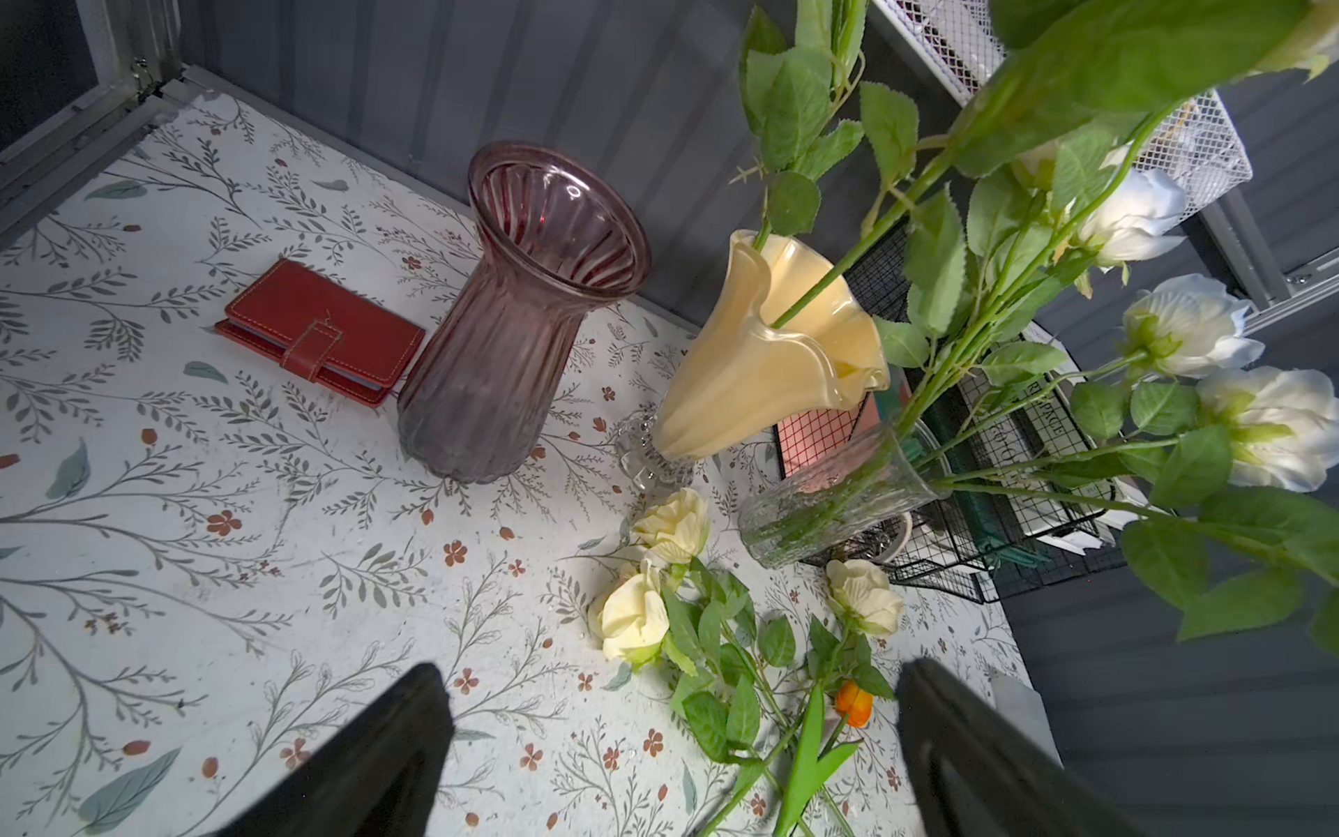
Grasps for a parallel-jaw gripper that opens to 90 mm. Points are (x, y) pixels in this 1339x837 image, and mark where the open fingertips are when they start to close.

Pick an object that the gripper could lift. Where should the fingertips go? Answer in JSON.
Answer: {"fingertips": [[767, 613], [781, 676]]}

